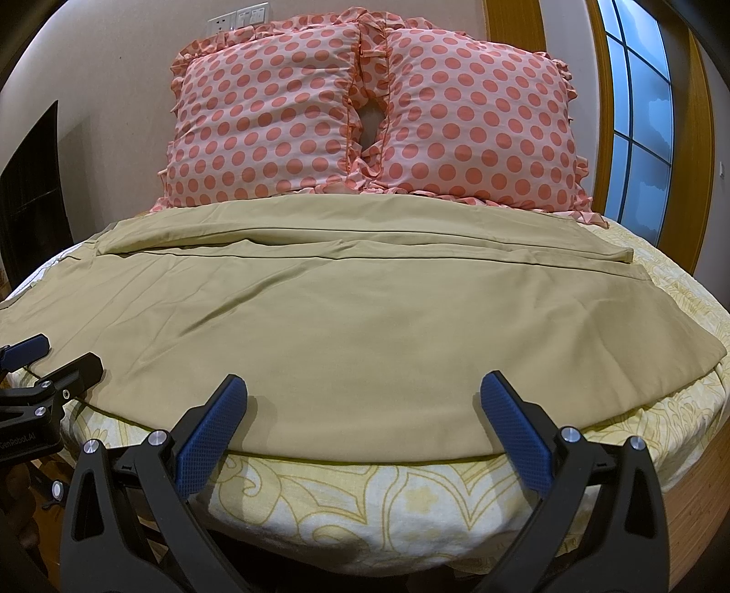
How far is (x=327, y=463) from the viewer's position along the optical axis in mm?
91

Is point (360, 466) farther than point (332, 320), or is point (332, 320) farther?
point (332, 320)

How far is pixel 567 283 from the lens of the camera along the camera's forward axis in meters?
0.193

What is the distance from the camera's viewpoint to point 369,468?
0.294 feet

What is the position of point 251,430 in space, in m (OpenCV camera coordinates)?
(-0.046, 0.055, 0.100)

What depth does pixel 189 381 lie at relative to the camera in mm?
117

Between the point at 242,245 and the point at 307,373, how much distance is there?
0.184 metres

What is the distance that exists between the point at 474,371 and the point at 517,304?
0.071 metres

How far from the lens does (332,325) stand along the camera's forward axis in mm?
159

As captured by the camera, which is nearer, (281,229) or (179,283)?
(179,283)

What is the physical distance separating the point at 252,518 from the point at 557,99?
0.679 meters

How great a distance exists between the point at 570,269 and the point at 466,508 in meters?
0.243

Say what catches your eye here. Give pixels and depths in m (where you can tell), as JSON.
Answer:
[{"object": "pants", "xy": [346, 319], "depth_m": 0.166}, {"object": "wall socket plate", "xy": [240, 18]}, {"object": "window", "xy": [639, 114]}]

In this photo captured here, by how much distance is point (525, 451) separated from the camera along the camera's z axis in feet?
0.222

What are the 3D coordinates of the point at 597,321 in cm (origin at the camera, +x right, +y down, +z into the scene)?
(15.7, 1.7, 14.0)

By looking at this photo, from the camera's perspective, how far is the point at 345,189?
16.96 inches

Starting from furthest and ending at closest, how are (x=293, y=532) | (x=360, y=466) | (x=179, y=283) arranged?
1. (x=179, y=283)
2. (x=360, y=466)
3. (x=293, y=532)

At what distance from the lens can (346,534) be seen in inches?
2.67
